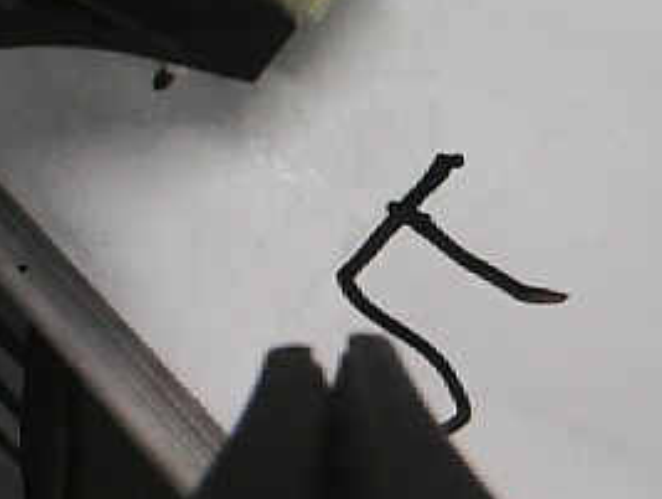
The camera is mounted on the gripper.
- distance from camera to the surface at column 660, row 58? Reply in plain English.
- I'd estimate 11.3 in.
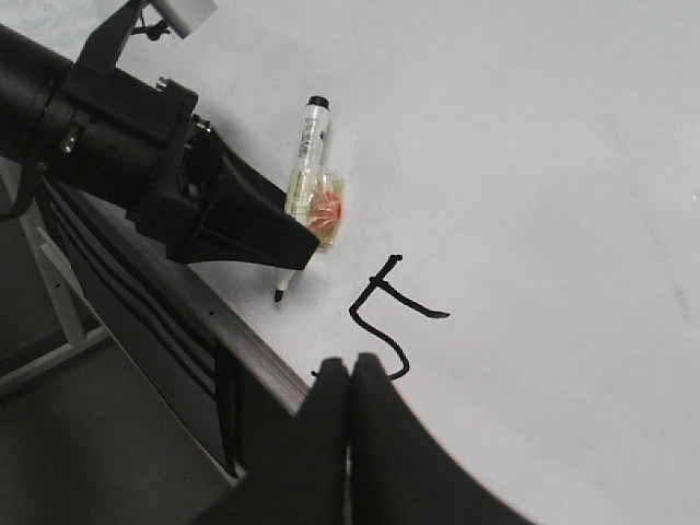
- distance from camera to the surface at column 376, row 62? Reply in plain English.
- I'd estimate 13.5 in.
